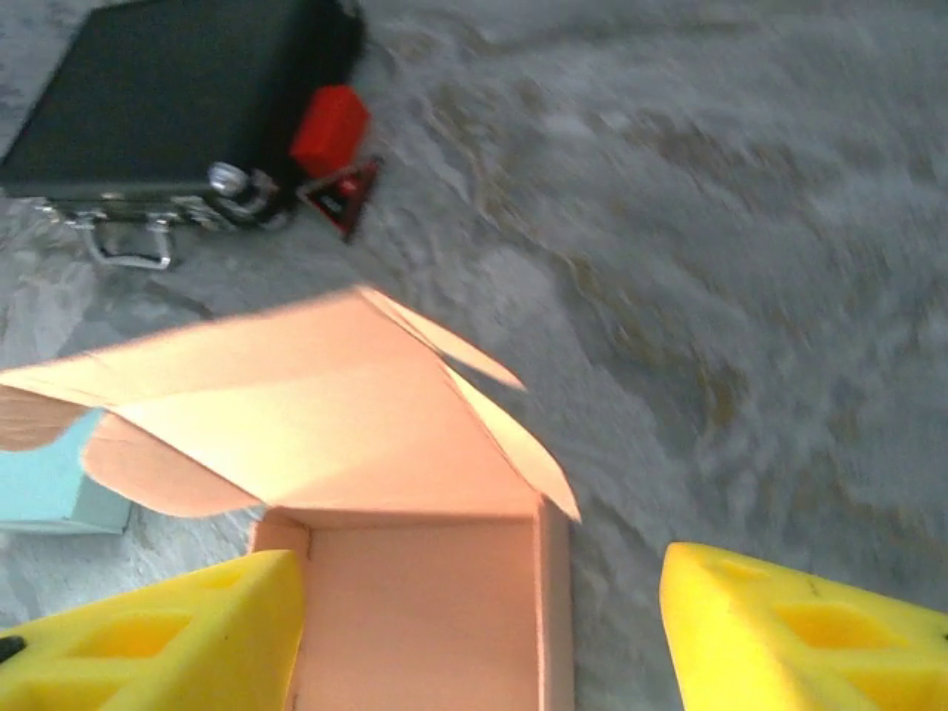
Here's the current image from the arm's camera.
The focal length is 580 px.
Question: Quick sanity check: is the paper box at (419, 504) closer than 0.15 meters to the end effector tips?
a: No b: Yes
Answer: a

